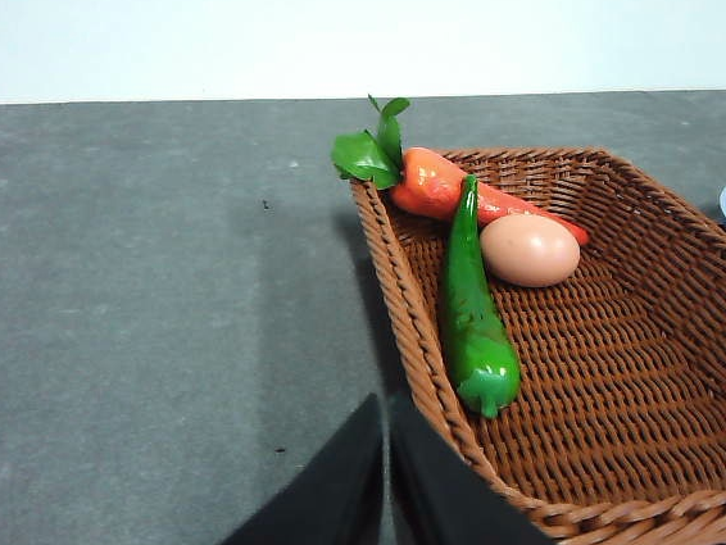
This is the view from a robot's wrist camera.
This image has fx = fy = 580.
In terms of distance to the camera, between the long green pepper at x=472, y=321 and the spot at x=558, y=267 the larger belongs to the spot at x=558, y=267.
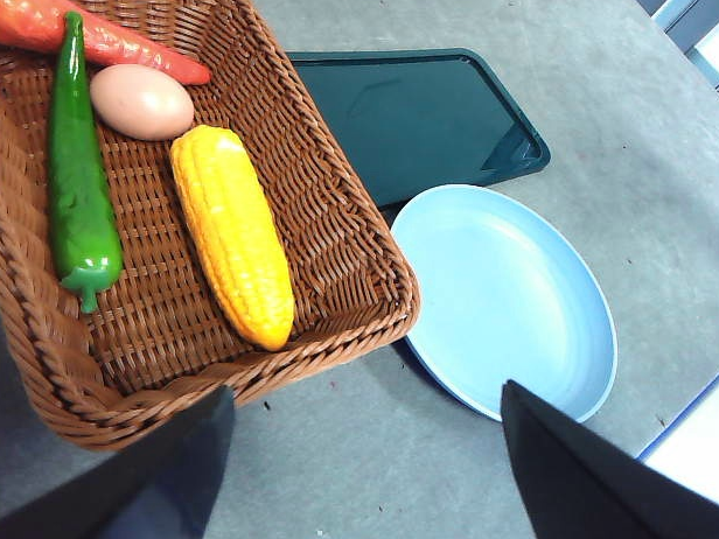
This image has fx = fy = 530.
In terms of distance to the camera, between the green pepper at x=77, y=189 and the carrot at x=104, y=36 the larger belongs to the carrot.
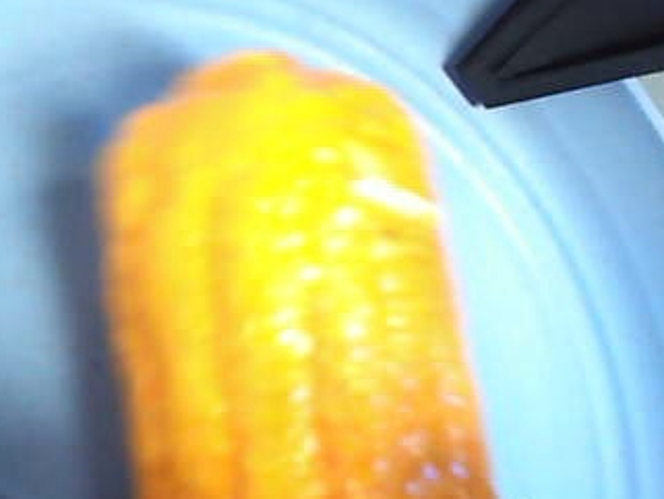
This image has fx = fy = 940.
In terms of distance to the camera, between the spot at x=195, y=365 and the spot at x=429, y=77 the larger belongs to the spot at x=429, y=77.
